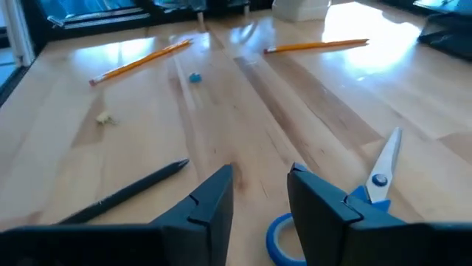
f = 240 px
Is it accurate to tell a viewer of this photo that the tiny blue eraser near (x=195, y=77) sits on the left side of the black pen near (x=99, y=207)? no
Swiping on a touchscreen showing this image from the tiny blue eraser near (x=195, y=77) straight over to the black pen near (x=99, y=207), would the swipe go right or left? left
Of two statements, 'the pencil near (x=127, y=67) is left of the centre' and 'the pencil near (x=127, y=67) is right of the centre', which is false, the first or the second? the second
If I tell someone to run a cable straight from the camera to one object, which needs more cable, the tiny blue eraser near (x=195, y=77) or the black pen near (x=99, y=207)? the tiny blue eraser
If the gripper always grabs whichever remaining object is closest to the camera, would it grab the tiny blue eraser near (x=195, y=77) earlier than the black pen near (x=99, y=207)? no
